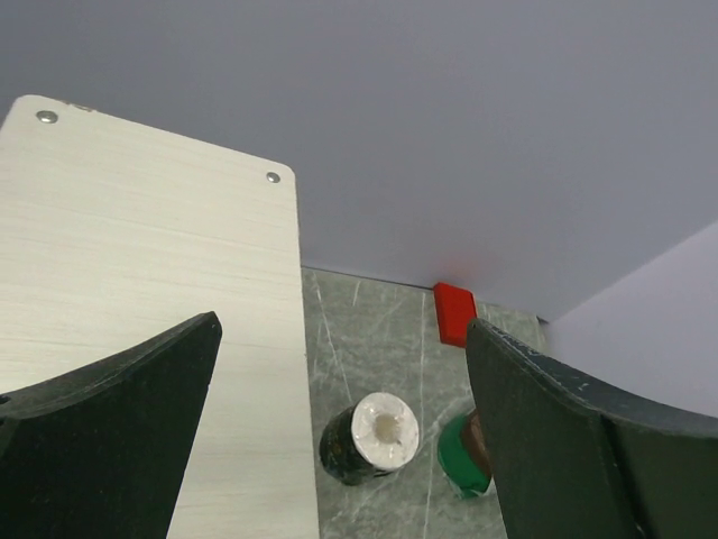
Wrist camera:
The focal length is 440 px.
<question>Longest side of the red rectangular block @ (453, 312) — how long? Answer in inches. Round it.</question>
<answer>5 in.</answer>
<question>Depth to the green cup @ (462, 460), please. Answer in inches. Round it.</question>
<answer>About 25 in from the camera.</answer>
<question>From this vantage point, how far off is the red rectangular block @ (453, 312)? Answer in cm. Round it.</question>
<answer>Approximately 87 cm.</answer>
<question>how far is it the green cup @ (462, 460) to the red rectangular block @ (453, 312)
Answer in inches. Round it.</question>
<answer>Just about 12 in.</answer>
